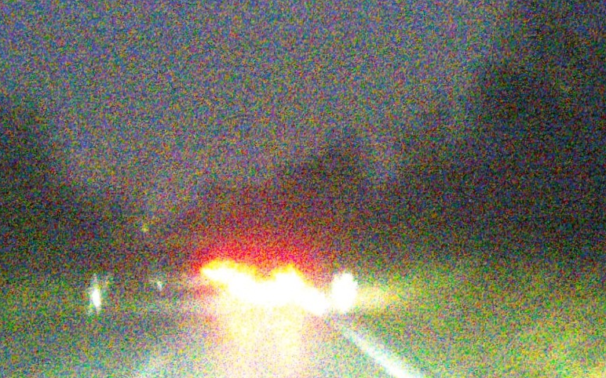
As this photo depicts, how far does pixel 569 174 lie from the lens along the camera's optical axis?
109 feet

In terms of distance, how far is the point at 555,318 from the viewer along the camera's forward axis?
84.8ft

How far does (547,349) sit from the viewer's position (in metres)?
22.2

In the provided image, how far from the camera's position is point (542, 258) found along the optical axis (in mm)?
35500

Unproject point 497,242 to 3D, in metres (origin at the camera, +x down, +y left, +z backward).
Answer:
(1.65, -6.27, -40.83)

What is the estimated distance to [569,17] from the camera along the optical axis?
35.5 meters

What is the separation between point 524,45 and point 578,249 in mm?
6989

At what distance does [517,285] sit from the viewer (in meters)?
36.4

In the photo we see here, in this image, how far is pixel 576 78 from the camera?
34464 millimetres

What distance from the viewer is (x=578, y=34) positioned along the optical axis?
117ft

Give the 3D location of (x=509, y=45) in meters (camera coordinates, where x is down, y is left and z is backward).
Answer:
(-3.98, -6.02, -37.25)

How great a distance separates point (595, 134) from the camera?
32529 mm

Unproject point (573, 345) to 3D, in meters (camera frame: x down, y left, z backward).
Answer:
(2.72, -4.93, -23.01)
